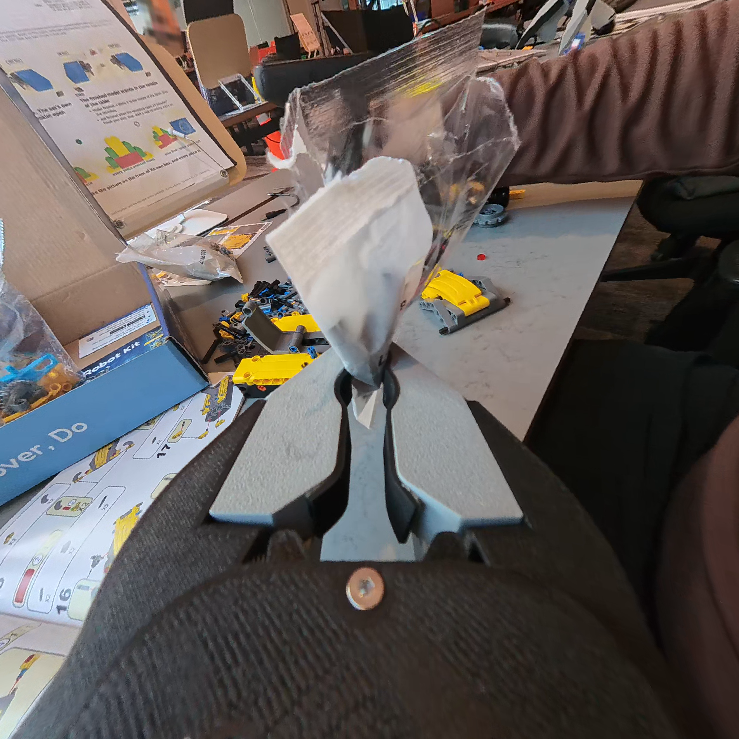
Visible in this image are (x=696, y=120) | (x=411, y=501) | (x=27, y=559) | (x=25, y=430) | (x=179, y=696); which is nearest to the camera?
(x=179, y=696)

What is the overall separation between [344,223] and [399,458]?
0.057 metres

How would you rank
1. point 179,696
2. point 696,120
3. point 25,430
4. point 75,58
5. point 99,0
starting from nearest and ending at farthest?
point 179,696 < point 25,430 < point 696,120 < point 75,58 < point 99,0

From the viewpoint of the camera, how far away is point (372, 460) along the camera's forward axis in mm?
198

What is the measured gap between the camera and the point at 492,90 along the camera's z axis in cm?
8.6

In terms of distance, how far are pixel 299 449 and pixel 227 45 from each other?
7.682ft

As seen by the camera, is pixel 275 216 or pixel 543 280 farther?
pixel 275 216

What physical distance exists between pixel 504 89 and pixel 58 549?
1.607ft

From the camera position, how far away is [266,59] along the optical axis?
0.261 m

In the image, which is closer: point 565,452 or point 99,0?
point 565,452

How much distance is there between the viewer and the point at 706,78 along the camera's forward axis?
9.51 inches

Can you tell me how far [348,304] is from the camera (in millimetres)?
80

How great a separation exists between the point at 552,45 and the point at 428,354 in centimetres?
85.4

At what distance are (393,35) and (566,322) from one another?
1.184 metres

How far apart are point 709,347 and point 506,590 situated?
81.7 cm

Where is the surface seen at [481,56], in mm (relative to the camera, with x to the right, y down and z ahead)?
(226, -631, 632)

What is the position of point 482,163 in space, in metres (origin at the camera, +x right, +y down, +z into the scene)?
(0.032, -0.059, 0.090)

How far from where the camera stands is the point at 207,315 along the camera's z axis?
0.367 metres

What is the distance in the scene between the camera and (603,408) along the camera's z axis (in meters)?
0.284

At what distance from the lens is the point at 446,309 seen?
264 millimetres

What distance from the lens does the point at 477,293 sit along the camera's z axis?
0.263 meters

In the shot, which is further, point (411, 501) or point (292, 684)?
point (411, 501)

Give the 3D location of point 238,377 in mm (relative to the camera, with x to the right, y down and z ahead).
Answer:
(-97, 6, 229)
